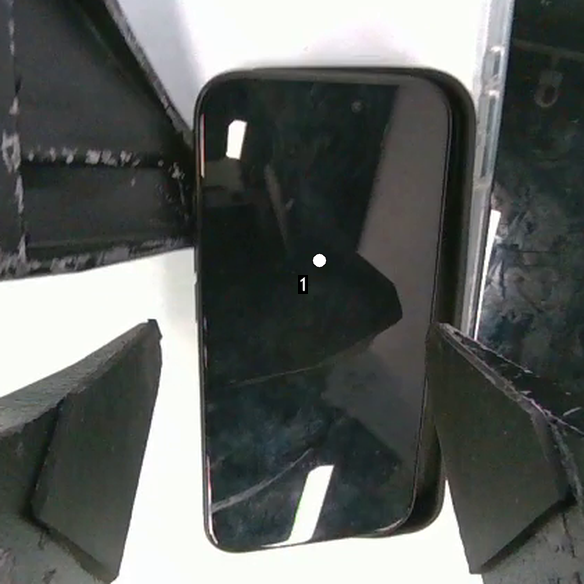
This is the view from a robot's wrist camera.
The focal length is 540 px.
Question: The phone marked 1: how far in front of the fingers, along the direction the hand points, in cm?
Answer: Approx. 2.2 cm.

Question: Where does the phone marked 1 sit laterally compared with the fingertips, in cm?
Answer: Right by 0.8 cm.

